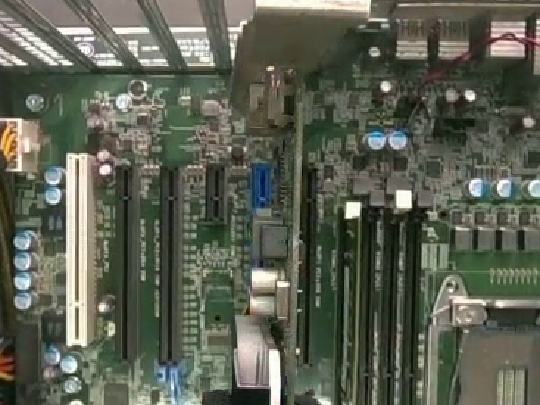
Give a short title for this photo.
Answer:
Inside a desktop computer
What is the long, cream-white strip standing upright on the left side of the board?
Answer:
An expansion slot
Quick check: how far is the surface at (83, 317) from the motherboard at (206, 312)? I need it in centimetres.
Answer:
5.5
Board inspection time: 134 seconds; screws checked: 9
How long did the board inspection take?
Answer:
134 seconds
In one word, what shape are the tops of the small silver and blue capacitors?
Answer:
Round
